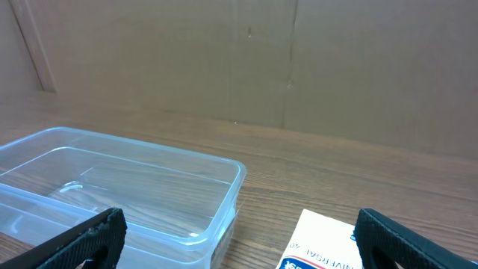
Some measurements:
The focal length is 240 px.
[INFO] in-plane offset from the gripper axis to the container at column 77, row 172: 270 millimeters left, 156 millimeters down
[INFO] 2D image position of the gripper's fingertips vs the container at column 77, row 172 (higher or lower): lower
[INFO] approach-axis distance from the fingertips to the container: 267 millimeters
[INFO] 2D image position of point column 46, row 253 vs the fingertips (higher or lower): lower
